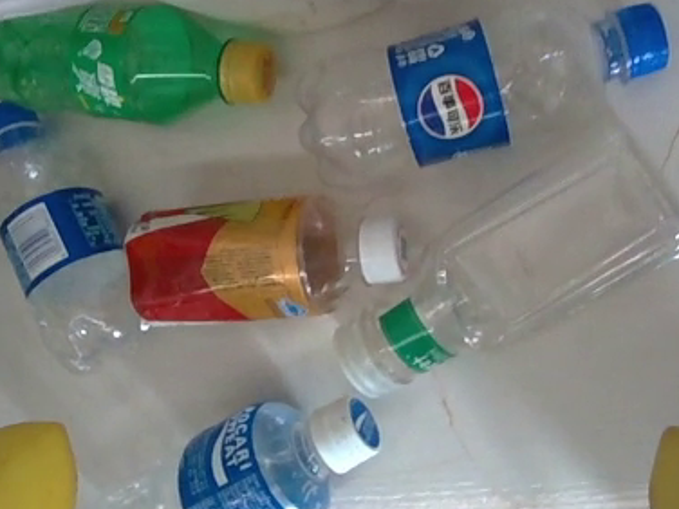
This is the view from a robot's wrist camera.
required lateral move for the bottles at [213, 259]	Left.
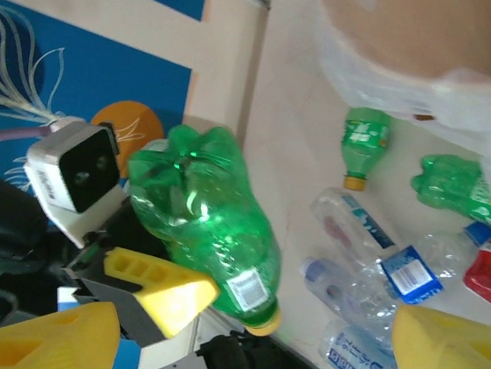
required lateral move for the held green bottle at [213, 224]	Left.
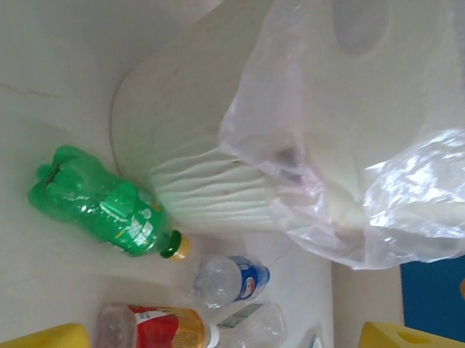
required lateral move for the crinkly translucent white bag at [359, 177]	Right.
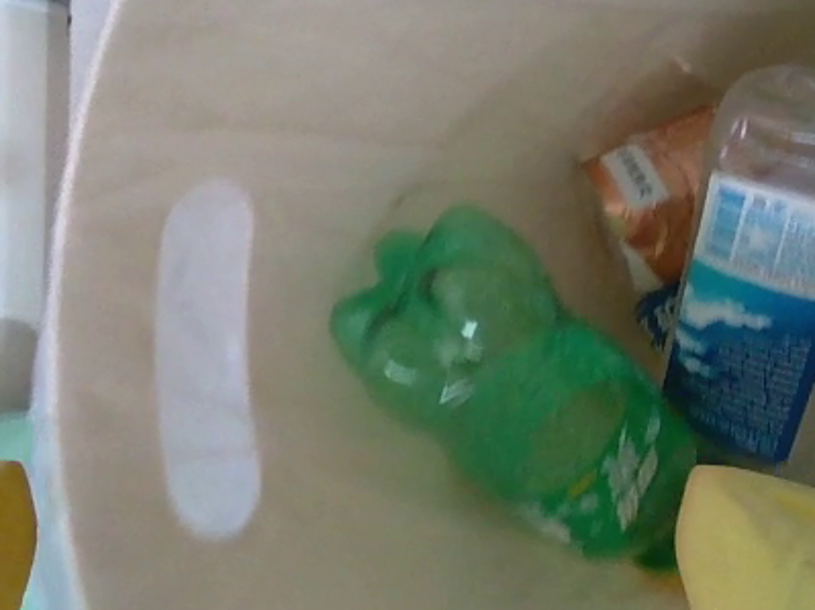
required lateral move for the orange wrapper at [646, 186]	Right.
